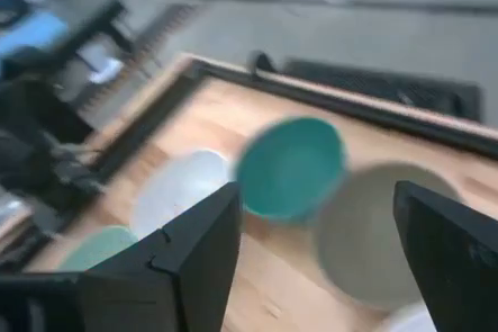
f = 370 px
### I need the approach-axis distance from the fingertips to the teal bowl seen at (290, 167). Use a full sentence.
In the pointing direction, the distance still to close between the jaws and the teal bowl seen at (290, 167) is 36.3 cm.

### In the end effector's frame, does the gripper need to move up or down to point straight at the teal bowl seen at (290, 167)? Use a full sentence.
In the gripper's own frame, pointing straight at the teal bowl seen at (290, 167) requires the gripper to move down.

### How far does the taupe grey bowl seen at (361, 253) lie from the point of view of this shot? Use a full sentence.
The photo places the taupe grey bowl seen at (361, 253) at a depth of 38.3 cm.

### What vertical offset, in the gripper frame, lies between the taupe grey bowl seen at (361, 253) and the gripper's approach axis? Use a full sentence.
To line the gripper up with the taupe grey bowl seen at (361, 253) in its own frame, it must move 20.0 cm down.

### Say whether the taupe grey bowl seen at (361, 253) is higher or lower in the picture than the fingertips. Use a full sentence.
In the picture, the taupe grey bowl seen at (361, 253) appears lower than the fingertips.

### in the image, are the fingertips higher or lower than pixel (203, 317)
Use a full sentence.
In the image, the fingertips appear higher than pixel (203, 317).

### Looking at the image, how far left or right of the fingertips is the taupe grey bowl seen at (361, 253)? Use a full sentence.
The sideways correction needed to align the end effector with the taupe grey bowl seen at (361, 253) is 7.2 cm to the right.

